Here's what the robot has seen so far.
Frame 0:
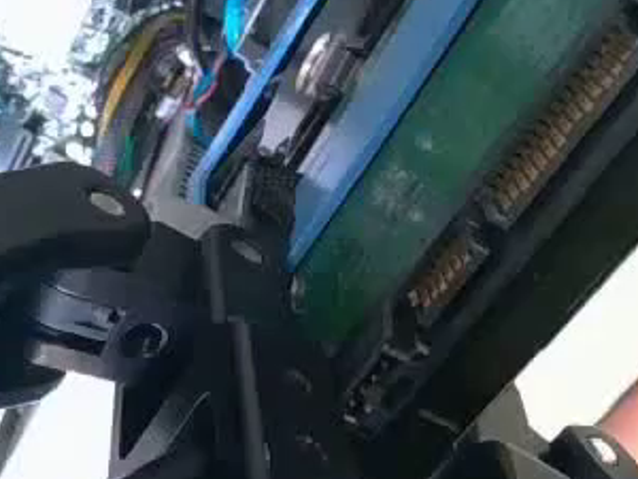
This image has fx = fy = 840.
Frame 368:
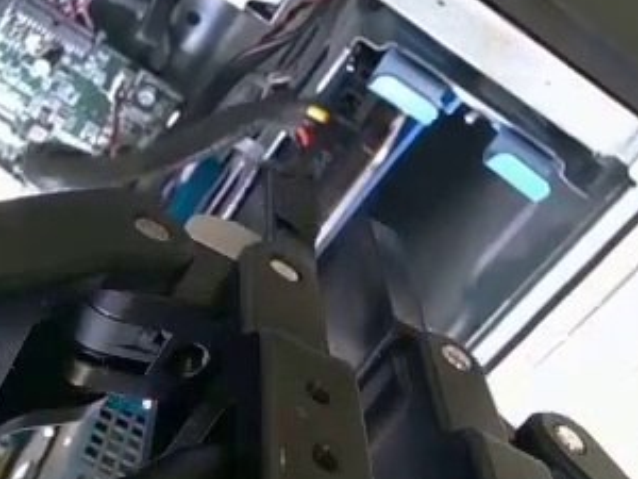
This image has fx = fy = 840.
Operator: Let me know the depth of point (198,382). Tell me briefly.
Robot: The distance between the lens and point (198,382) is 11 cm.
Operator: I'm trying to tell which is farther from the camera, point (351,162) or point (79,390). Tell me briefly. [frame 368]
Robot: Of point (351,162) and point (79,390), the camera is farther from point (351,162).
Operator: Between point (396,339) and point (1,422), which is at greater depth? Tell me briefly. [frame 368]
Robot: When point (396,339) and point (1,422) are compared by camera distance, the farther is point (396,339).
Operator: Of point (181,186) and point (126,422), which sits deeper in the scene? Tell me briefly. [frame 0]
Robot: Comparing how far point (181,186) and point (126,422) are from the camera, the farther is point (181,186).
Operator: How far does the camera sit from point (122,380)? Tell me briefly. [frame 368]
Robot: The estimated depth of point (122,380) from the camera is 10 cm.
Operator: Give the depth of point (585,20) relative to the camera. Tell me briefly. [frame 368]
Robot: Point (585,20) sits 17 cm from the camera.
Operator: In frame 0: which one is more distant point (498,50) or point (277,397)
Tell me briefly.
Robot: When point (498,50) and point (277,397) are compared by camera distance, the farther is point (498,50).
